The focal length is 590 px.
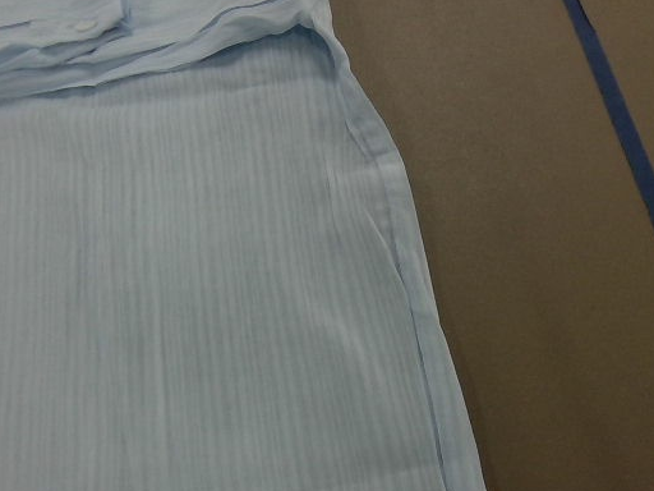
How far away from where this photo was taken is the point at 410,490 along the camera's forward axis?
23.6 centimetres

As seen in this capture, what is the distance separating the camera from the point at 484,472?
0.777 feet

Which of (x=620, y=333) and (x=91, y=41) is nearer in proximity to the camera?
(x=620, y=333)

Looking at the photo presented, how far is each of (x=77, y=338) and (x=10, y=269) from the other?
2.21 inches

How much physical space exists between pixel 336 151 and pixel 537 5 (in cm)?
14.3

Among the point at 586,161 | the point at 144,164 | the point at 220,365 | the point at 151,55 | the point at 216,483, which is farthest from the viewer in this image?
the point at 151,55

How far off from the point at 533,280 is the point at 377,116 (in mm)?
114

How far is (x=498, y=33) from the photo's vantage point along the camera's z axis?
327mm

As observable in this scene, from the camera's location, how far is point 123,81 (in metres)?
0.341

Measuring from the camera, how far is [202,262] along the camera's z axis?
289 millimetres

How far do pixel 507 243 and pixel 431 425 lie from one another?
0.301ft

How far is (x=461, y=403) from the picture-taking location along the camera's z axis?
0.805 feet

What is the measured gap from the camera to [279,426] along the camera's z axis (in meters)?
0.253

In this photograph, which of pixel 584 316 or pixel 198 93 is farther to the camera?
pixel 198 93

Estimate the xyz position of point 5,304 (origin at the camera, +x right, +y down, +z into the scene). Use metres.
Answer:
(-0.159, 0.030, 0.292)

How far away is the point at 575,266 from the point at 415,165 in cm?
9.0

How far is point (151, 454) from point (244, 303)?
3.04 inches

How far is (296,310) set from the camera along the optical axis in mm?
272

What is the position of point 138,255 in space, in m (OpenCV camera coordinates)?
(-0.094, 0.005, 0.294)

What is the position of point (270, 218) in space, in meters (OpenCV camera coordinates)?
(-0.028, -0.014, 0.294)

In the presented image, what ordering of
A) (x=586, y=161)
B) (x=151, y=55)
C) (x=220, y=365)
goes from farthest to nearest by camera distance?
(x=151, y=55), (x=586, y=161), (x=220, y=365)

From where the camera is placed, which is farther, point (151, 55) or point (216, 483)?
point (151, 55)

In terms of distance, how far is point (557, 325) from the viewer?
0.257 meters
